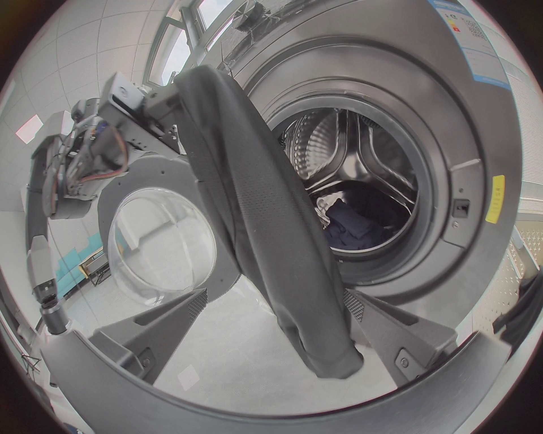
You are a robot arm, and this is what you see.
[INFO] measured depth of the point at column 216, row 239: 0.331 meters
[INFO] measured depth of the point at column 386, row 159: 0.331 meters
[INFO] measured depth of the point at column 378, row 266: 0.212 meters
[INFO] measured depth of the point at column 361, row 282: 0.237 meters
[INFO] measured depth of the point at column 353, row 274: 0.245 meters
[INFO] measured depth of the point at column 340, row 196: 0.488 meters
